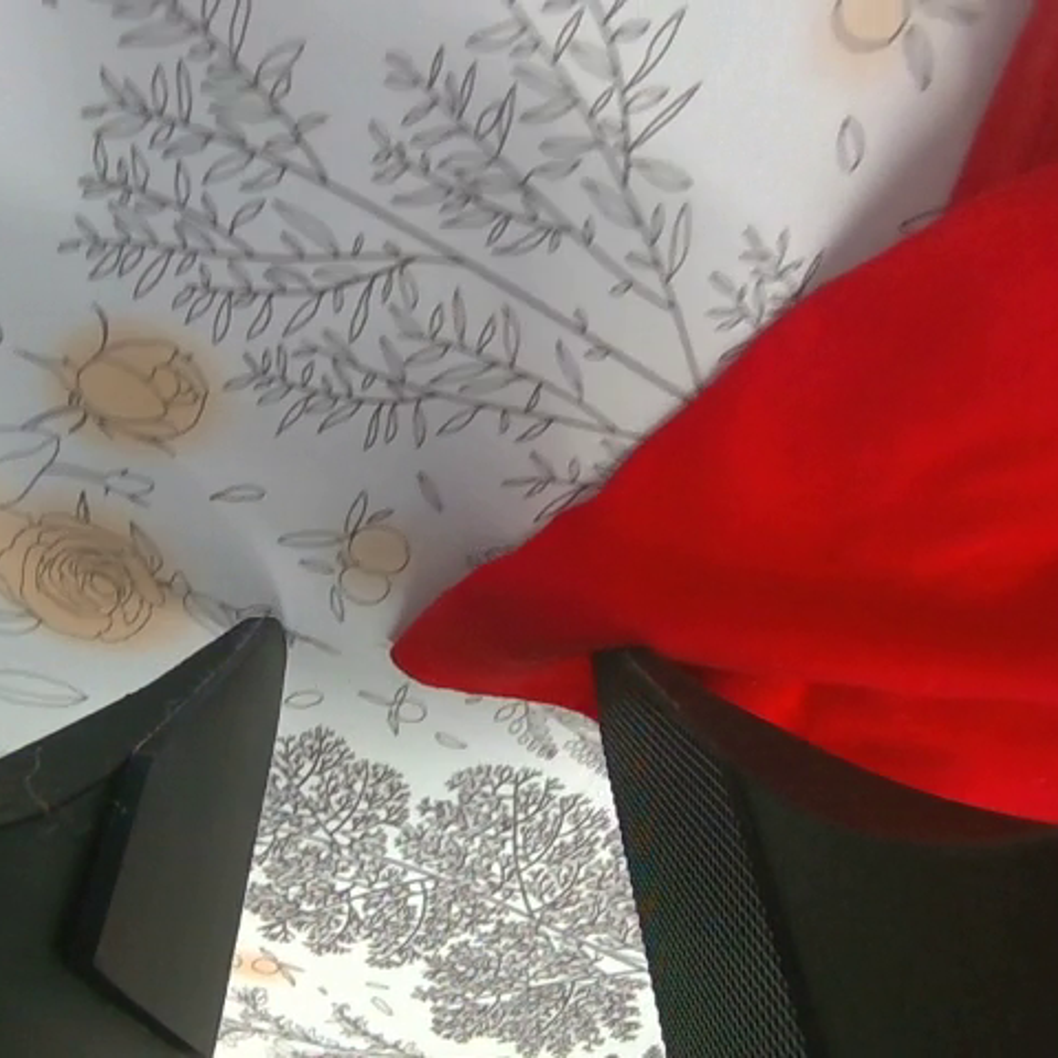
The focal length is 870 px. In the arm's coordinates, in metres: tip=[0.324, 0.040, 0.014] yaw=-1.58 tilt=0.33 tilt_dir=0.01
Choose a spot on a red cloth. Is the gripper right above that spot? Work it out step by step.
Red cloth: at (889, 534)
Where the gripper would land: (431, 638)
Error right in the image ≈ 0.069 m
Error up in the image ≈ 0.026 m
Image right, in the arm's axes = (cos(yaw), sin(yaw)) = (cos(-1.58), sin(-1.58)) = (-0.009, -1.000)
Image up, in the arm's axes = (-sin(yaw), cos(yaw)) = (1.000, -0.009)
Move = error right · image right + error up · image up = 0.069 · (-0.009, -1.000) + 0.026 · (1.000, -0.009) = (0.025, -0.069) m
Target = tip + move = (0.324, 0.040) + (0.025, -0.069) = (0.349, -0.029) m
Length of the move = √(0.025² + (-0.069)²) = 0.073 m
Lined up (within 0.02 m)? 0.073 ≥ 0.02, so no
